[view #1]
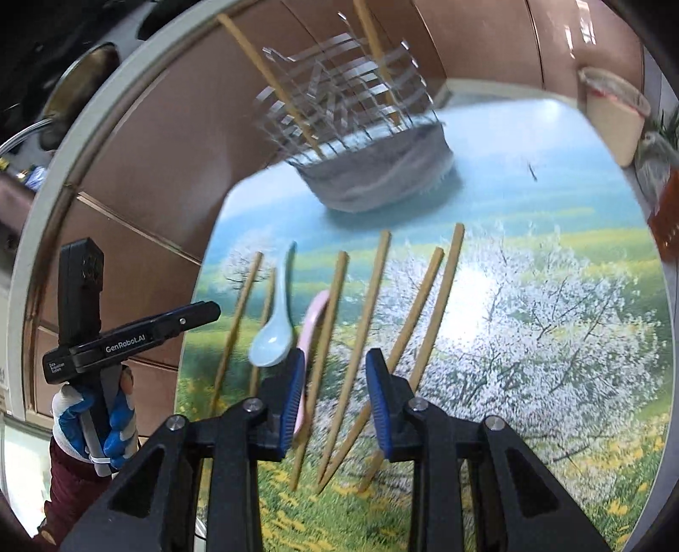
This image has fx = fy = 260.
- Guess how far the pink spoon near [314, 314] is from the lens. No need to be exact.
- Approximately 229 mm.
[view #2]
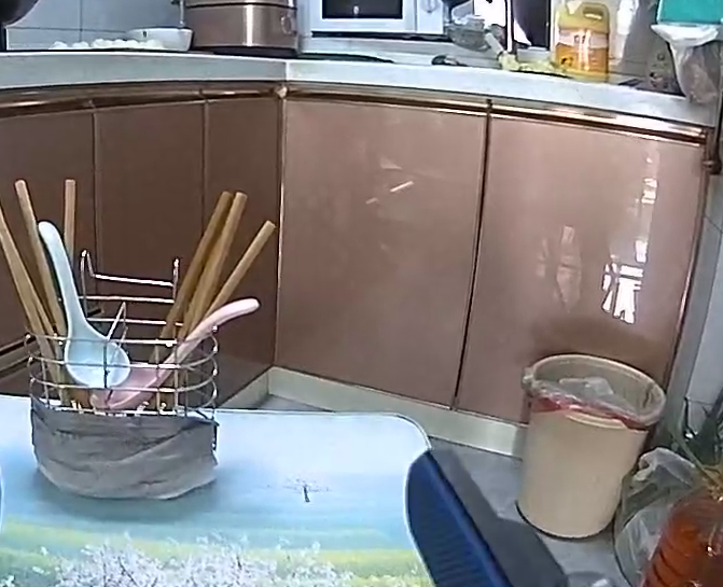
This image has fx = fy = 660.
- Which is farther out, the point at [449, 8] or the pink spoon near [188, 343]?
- The point at [449, 8].
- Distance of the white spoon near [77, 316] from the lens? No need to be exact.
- Approximately 461 mm.
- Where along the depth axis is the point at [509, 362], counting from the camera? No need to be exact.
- Approximately 1348 mm.
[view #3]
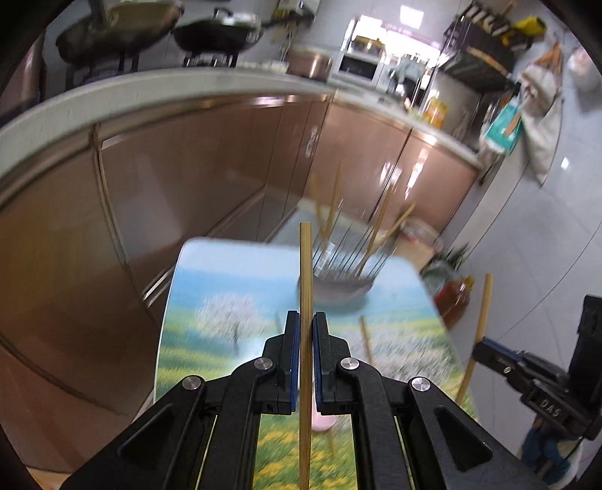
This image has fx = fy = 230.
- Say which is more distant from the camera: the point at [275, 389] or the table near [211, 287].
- The table near [211, 287].
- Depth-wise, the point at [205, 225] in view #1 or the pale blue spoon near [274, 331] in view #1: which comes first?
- The pale blue spoon near [274, 331] in view #1.
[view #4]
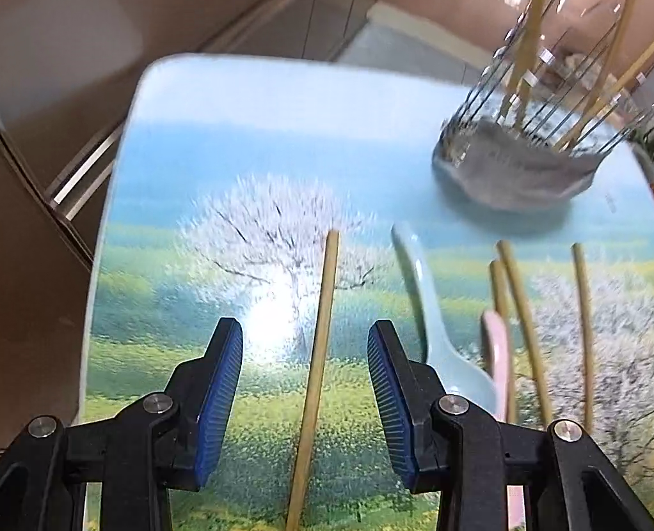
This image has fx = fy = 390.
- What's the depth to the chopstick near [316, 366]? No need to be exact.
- Approximately 220 mm.
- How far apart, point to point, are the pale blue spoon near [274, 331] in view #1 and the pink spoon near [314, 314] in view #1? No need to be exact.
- Approximately 46 mm.
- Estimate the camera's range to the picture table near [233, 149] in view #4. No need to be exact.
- Approximately 265 mm.
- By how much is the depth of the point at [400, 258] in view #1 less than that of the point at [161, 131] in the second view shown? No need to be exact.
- 765 mm.
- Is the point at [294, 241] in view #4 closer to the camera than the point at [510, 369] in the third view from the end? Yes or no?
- Yes.
